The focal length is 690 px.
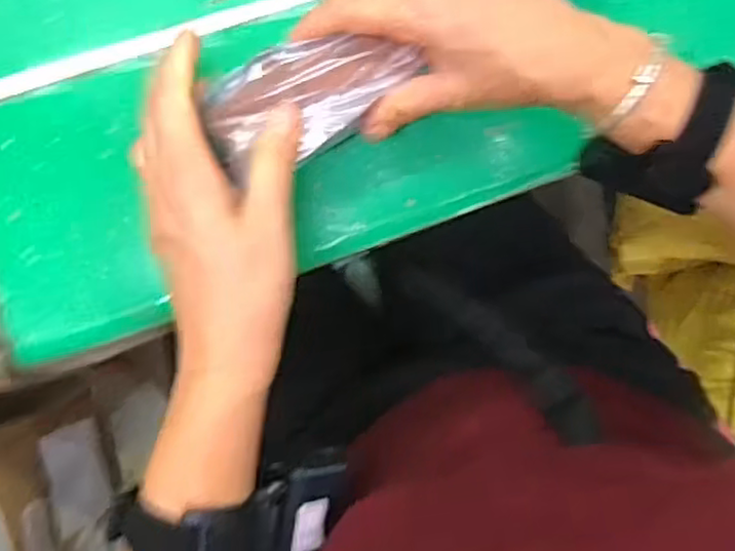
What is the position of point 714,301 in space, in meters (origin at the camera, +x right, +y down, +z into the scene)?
(0.441, 0.031, 0.835)

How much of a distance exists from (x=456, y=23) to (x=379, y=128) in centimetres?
8.1

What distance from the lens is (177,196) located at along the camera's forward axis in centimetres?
34.1

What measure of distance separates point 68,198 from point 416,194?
198 mm

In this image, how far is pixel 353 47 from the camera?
1.167 feet

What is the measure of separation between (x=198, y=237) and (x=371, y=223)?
0.365 feet

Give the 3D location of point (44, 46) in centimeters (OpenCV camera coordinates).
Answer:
(-18.6, -13.7, 41.7)

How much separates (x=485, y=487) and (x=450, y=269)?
0.24 m

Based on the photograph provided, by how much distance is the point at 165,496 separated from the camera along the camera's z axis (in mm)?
341

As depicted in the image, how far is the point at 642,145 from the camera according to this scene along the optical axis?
1.028 ft

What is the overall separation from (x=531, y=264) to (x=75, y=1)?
359mm

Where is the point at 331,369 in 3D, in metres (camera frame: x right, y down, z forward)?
(-0.023, 0.067, 0.562)

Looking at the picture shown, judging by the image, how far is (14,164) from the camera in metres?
0.42

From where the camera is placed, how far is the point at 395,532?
308mm

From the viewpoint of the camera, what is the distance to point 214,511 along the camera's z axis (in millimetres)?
344

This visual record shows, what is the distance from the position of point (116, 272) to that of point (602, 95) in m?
0.29

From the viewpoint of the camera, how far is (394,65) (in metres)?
0.36

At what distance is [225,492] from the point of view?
1.137 ft
